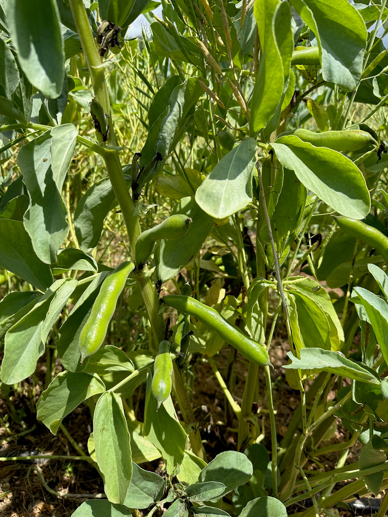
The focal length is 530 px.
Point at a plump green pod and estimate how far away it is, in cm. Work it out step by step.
Pixel: (220, 327)
Edges: (167, 295), (270, 362)
Apparent size = sqrt((270 - 167)^2 + (362 - 295)^2) = 123 px
True size: about 9.3 cm
Depth = focal length * true size / apparent size = 530 * 9.3 / 123 = 40.1 cm
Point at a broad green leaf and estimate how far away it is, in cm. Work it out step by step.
Pixel: (42, 199)
Edges: (36, 138), (50, 263)
Apparent size = sqrt((50 - 36)^2 + (263 - 138)^2) = 126 px
True size: about 8.4 cm
Depth = focal length * true size / apparent size = 530 * 8.4 / 126 = 35.3 cm
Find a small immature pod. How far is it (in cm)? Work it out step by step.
Pixel: (162, 374)
Edges: (156, 410), (164, 340)
Apparent size = sqrt((164 - 156)^2 + (410 - 340)^2) = 70 px
True size: about 5.3 cm
Depth = focal length * true size / apparent size = 530 * 5.3 / 70 = 40.1 cm
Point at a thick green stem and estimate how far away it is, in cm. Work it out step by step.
Pixel: (247, 405)
Edges: (240, 449), (252, 363)
Apparent size = sqrt((252 - 240)^2 + (449 - 363)^2) = 87 px
True size: about 9.5 cm
Depth = focal length * true size / apparent size = 530 * 9.5 / 87 = 57.9 cm
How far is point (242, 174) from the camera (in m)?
0.336
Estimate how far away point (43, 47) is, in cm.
29.4
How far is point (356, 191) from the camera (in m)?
0.351
